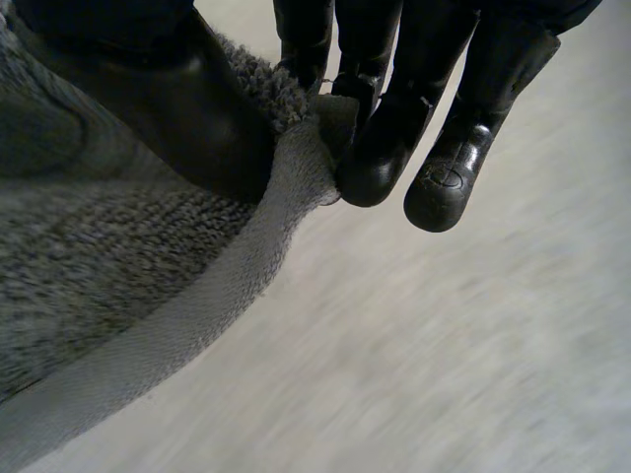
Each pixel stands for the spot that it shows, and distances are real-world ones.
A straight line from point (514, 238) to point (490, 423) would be 24.8cm long.
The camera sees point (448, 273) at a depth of 52.4cm.
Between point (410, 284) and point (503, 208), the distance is 18.2cm.
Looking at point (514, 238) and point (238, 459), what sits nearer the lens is point (238, 459).
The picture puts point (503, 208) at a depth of 55.6cm.
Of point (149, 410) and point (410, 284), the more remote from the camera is point (410, 284).
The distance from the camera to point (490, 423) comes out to 48.6cm.
